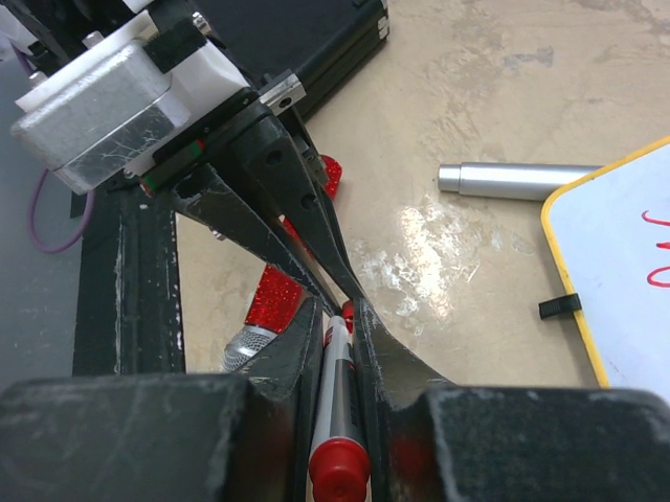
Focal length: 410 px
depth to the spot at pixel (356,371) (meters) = 0.12
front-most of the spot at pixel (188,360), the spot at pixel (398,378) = spot at pixel (398,378)
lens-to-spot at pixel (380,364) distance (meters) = 0.09
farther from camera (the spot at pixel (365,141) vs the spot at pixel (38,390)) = spot at pixel (365,141)
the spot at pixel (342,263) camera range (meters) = 0.21
